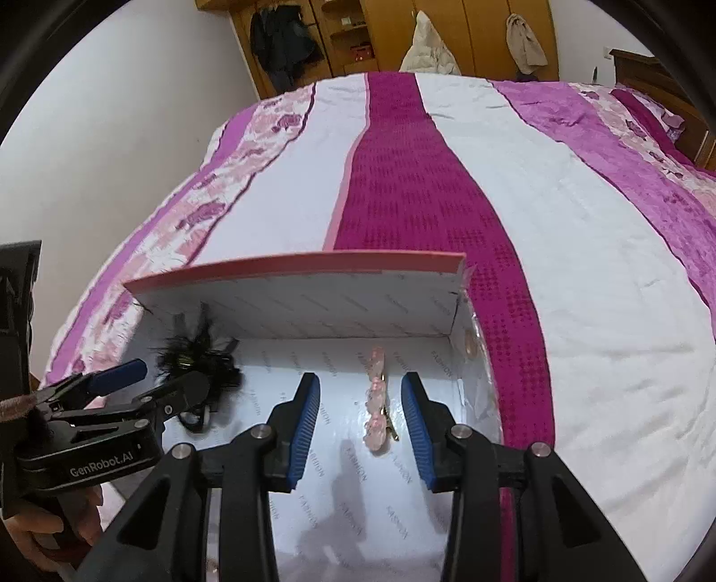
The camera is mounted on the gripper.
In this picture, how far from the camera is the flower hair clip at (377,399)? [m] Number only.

0.156

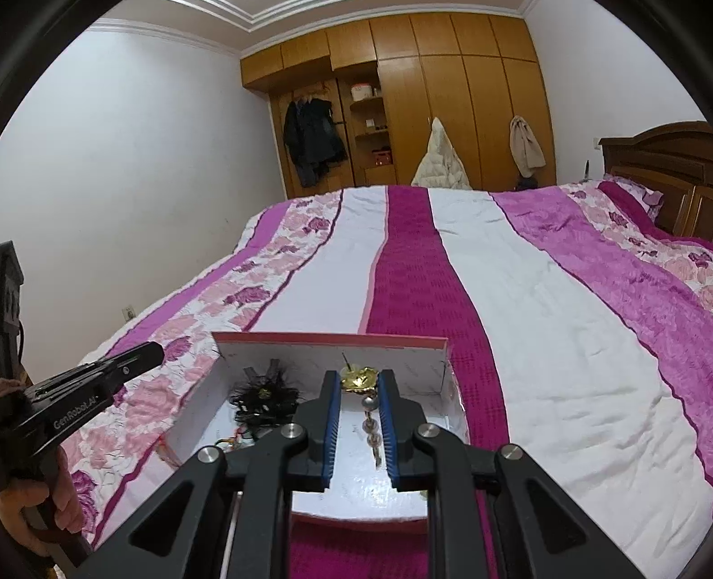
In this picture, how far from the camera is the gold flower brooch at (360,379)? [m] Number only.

0.121

